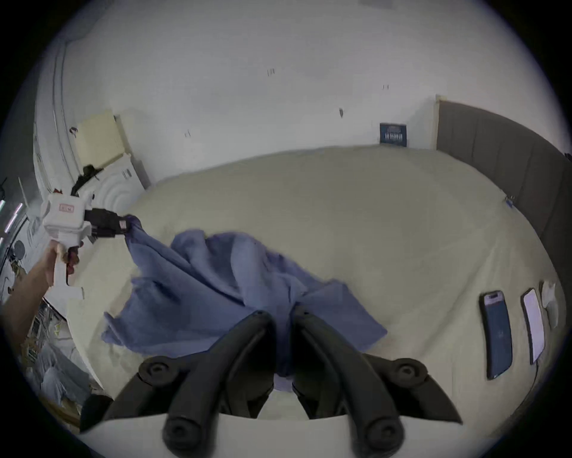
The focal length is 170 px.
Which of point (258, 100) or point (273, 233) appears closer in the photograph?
point (273, 233)

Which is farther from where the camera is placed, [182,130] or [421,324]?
[182,130]

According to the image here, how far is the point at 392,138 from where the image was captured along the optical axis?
795mm

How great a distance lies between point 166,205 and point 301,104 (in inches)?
34.02

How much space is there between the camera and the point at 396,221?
0.315 metres

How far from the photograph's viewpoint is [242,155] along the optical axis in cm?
96.6

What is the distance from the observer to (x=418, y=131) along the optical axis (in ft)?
2.379

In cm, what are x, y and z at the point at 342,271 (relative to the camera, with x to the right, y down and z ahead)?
(9.1, 6.7, 25.9)

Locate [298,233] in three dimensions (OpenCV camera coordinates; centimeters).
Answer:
(2.7, 0.7, 35.1)

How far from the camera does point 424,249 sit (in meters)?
0.243

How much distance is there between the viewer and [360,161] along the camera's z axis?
62.6cm

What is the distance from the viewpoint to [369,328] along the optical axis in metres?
0.171

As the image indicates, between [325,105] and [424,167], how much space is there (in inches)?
23.58

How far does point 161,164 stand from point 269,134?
878 millimetres

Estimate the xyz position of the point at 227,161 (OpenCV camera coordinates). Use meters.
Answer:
(-0.377, -0.438, 0.994)

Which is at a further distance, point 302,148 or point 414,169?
point 302,148

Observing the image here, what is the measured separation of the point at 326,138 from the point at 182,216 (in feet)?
2.735

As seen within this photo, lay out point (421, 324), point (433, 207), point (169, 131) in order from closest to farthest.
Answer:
point (421, 324) → point (433, 207) → point (169, 131)

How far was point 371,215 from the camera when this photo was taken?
13.66 inches

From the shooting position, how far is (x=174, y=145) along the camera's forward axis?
36.44 inches

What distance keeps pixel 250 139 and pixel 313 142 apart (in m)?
0.368

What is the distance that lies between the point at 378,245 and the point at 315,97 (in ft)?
2.832

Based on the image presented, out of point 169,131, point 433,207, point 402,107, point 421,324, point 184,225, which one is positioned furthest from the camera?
point 169,131
